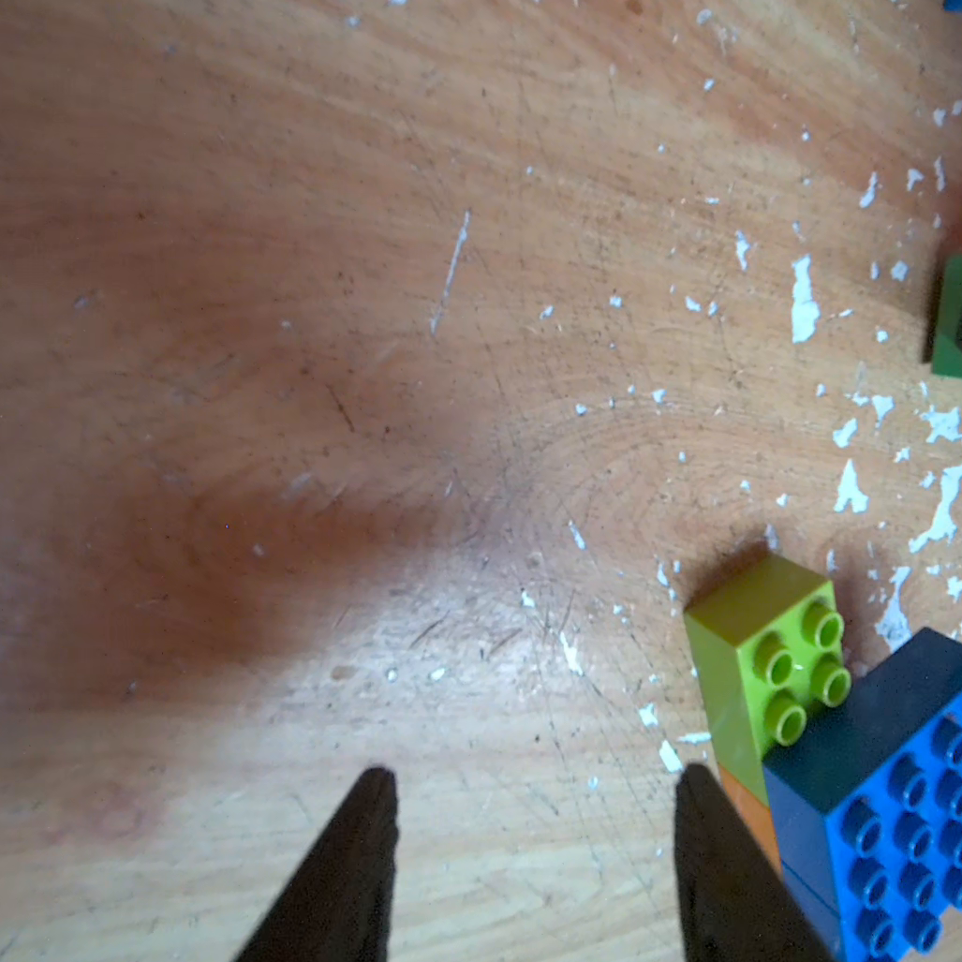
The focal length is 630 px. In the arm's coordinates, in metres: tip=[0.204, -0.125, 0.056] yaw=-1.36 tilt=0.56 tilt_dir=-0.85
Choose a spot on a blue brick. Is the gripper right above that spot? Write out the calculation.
Blue brick: pixel (890, 806)
Where the gripper would land: (436, 666)
Gap right in the image ≈ 0.098 m
Gap up in the image ≈ -0.040 m
Image right, in the arm's axes = (cos(yaw), sin(yaw)) = (cos(-1.36), sin(-1.36)) = (0.209, -0.978)
Image up, in the arm's axes = (-sin(yaw), cos(yaw)) = (0.978, 0.209)
Move = gap right · image right + gap up · image up = 0.098 · (0.209, -0.978) + (-0.040) · (0.978, 0.209) = (-0.019, -0.104) m
New position = tip + move = (0.204, -0.125) + (-0.019, -0.104) = (0.185, -0.229) m
Distance to move = √((-0.019)² + (-0.104)²) = 0.106 m
Lined up (within 0.02 m)? 0.106 ≥ 0.02, so no
